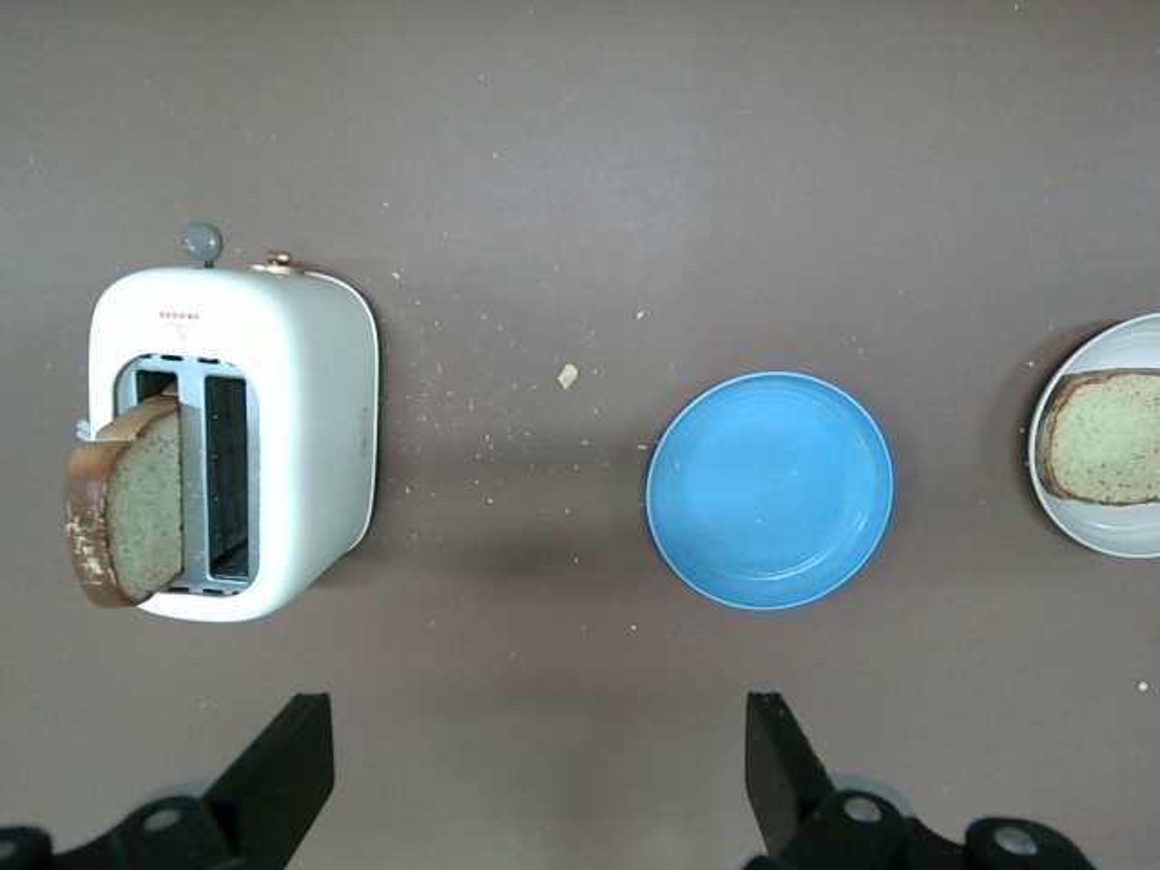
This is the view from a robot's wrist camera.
With only a small cloth at hand, which would be easier to cover completely, the blue plate at pixel (771, 475) or the bread slice at pixel (122, 493)?
=> the bread slice
Sorting detections by x descending, would the toaster at pixel (267, 345) come after or before an object sitting exactly at the image centre?
=> after
The bread slice at pixel (122, 493) lands on which side, right or left, if the image is flipped top-to-bottom?
=> left
